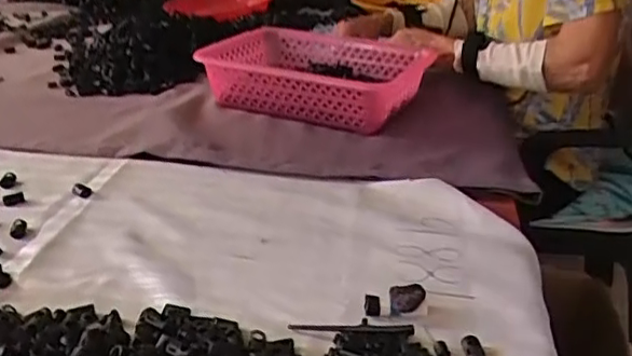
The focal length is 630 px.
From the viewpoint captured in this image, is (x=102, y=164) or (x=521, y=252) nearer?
(x=521, y=252)

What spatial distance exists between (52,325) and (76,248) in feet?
0.417

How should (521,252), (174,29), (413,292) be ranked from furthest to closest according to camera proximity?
(174,29) → (521,252) → (413,292)

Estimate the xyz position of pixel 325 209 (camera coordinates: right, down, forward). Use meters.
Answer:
(0.009, 0.030, 0.592)

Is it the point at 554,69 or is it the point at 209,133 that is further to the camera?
the point at 209,133

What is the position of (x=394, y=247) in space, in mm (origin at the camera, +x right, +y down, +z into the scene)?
(66, 59, 532)

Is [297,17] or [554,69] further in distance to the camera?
[297,17]

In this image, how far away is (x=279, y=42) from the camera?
2.908 feet

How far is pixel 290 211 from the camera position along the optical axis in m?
0.596

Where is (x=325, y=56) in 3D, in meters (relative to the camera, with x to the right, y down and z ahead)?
(0.012, -0.161, 0.836)

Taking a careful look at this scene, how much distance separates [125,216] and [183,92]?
0.332 metres

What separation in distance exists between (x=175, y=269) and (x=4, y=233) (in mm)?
169

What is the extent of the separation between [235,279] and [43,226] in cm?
20.3

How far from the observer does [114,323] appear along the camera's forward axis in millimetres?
446

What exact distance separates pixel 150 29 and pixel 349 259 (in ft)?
2.223

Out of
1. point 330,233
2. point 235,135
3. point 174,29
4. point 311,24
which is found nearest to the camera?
point 330,233

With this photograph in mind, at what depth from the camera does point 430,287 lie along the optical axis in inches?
19.18

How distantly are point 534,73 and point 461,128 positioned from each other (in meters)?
0.123

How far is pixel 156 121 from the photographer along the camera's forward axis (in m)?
0.745

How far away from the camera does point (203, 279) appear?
50.8 centimetres

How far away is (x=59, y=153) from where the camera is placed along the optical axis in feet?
2.364

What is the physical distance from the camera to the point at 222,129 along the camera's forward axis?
2.620 feet

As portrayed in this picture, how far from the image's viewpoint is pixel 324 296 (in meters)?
0.489
